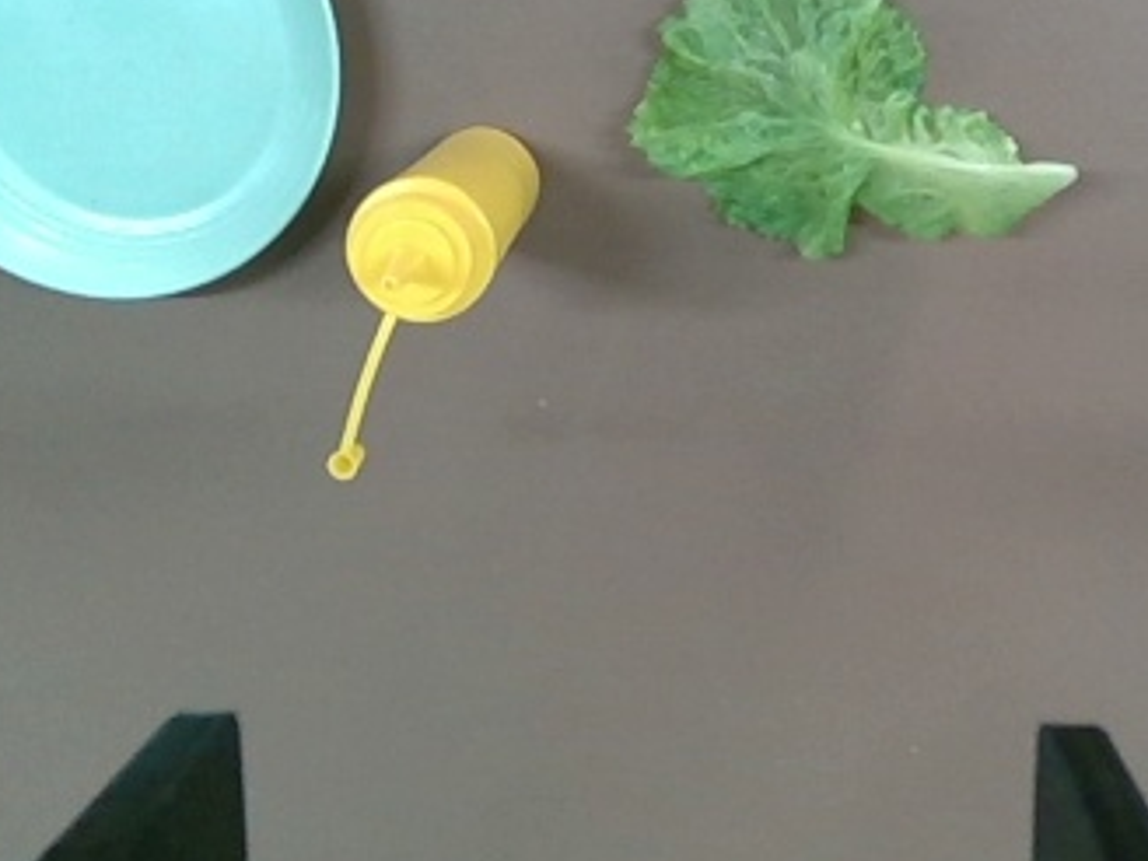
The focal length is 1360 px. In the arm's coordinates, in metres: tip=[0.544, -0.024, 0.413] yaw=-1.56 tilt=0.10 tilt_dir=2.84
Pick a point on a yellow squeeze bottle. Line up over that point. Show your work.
Yellow squeeze bottle: at (432, 236)
Spot straight below the gripper: (734, 200)
Gap right in the image ≈ -0.090 m
Gap up in the image ≈ 0.013 m (measured in the arm's xy plane; from this camera angle, the point appears below the landing spot)
Image right, in the arm's axes = (cos(yaw), sin(yaw)) = (cos(-1.56), sin(-1.56)) = (0.011, -1.000)
Image up, in the arm's axes = (-sin(yaw), cos(yaw)) = (1.000, 0.011)
Move = gap right × image right + gap up × image up = -0.090 × (0.011, -1.000) + 0.013 × (1.000, 0.011) = (0.012, 0.090) m
New position = tip + move = (0.544, -0.024) + (0.012, 0.090) = (0.556, 0.066) m
Distance to move = √(0.012² + 0.090²) = 0.091 m
Already lined up (within 0.02 m)? 0.091 ≥ 0.02, so no
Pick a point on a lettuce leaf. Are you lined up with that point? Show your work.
Lettuce leaf: at (789, 78)
Spot straight below the gripper: (734, 200)
Gap right in the image ≈ 0.023 m
Gap up in the image ≈ 0.051 m
Image right, in the arm's axes = (cos(yaw), sin(yaw)) = (cos(-1.56), sin(-1.56)) = (0.011, -1.000)
Image up, in the arm's axes = (-sin(yaw), cos(yaw)) = (1.000, 0.011)
Move = gap right × image right + gap up × image up = 0.023 × (0.011, -1.000) + 0.051 × (1.000, 0.011) = (0.051, -0.022) m
New position = tip + move = (0.544, -0.024) + (0.051, -0.022) = (0.595, -0.046) m
Distance to move = √(0.051² + (-0.022)²) = 0.056 m
Lined up (within 0.02 m)? 0.056 ≥ 0.02, so no
